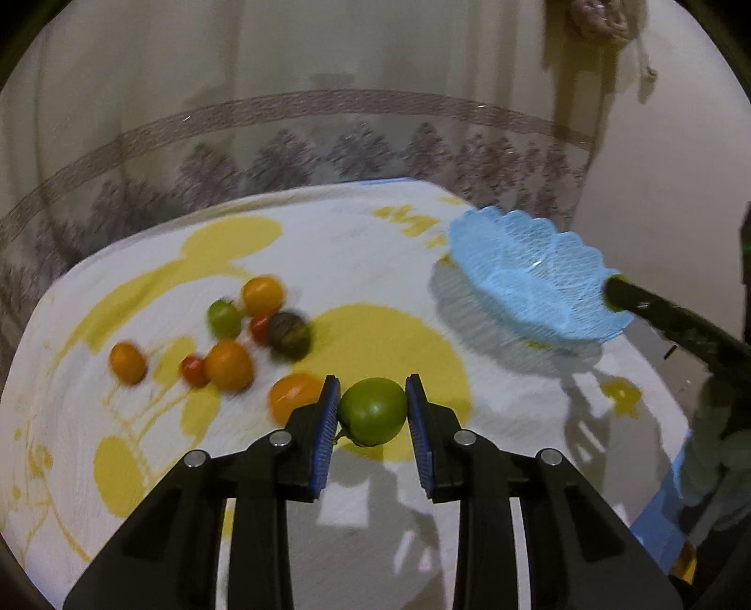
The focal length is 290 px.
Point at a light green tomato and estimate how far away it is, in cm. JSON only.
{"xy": [371, 411], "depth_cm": 10.4}
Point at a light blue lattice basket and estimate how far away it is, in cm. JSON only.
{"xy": [535, 276], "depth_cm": 31.6}
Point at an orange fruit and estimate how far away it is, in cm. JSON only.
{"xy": [228, 365], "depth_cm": 18.9}
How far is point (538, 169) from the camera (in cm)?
75.4
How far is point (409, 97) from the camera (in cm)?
46.6
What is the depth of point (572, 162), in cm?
69.2
